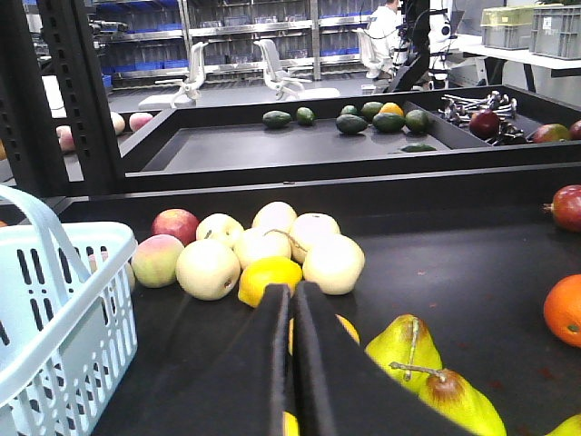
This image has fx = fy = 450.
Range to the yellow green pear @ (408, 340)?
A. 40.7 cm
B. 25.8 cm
A.
